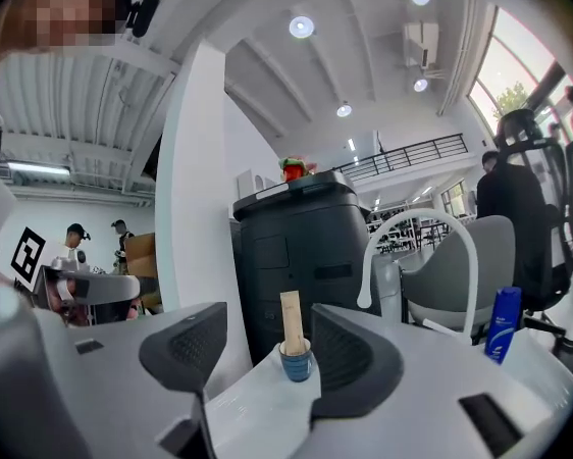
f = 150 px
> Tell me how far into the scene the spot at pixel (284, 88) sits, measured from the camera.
About 370.0 cm.
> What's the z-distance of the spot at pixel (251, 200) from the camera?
About 56.0 cm.
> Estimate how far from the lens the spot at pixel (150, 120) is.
About 114.4 cm.
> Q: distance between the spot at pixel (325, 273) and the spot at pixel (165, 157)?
About 74.9 cm.
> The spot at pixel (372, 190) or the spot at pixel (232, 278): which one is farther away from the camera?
The spot at pixel (372, 190).
